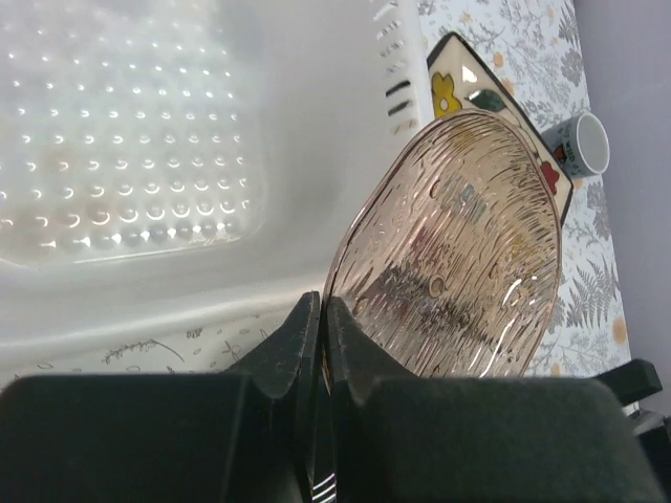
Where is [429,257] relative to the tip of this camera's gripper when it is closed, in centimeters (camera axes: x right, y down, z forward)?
(4.4, -1.7, 2.4)

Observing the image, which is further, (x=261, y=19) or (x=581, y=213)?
(x=581, y=213)

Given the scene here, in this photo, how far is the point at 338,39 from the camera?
272 millimetres

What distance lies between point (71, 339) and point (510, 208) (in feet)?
0.623

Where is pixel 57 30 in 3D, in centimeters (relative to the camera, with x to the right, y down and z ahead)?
(-18.1, -15.1, 27.3)

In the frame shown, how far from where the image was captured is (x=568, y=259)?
558 millimetres

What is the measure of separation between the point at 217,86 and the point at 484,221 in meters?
0.242

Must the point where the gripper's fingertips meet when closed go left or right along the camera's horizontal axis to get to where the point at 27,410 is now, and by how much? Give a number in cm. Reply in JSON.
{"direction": "left", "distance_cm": 2.2}

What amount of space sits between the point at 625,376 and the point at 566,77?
0.506 meters

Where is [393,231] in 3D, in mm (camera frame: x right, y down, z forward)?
(25, -9, 154)

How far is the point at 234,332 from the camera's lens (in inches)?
12.48

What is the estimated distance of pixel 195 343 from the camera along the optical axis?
302 mm

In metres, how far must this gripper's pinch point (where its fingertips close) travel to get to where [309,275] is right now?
0.050

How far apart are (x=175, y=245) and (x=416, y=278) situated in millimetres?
195

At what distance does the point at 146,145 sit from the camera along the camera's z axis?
29.4 cm

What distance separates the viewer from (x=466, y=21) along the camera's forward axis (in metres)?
0.492

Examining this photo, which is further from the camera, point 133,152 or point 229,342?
point 229,342

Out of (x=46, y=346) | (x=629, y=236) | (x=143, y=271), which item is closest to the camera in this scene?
(x=46, y=346)

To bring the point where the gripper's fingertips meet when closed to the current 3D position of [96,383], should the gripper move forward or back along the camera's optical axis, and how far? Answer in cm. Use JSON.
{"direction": "back", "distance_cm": 11.6}

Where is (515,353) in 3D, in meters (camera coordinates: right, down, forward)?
(0.096, 0.050, 0.209)

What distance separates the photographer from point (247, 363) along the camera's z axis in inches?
3.39

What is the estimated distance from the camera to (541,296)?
0.701 feet

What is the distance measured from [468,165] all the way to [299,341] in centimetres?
11.3

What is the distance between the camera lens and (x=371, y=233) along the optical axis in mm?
144

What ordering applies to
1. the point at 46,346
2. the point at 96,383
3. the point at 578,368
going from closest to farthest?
the point at 96,383, the point at 46,346, the point at 578,368

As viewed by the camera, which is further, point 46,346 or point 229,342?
point 229,342
